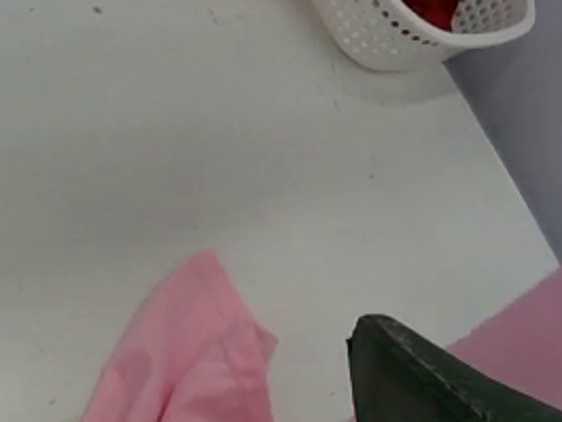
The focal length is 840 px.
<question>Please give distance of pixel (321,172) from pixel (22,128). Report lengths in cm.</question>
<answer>25.8</answer>
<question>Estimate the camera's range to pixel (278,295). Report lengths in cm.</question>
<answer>60.0</answer>
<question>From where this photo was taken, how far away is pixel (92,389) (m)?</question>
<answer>0.476</answer>
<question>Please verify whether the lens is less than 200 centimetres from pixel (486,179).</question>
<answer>Yes.</answer>
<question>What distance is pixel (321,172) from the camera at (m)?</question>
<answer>0.688</answer>
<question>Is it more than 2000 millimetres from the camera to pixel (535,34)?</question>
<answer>No.</answer>
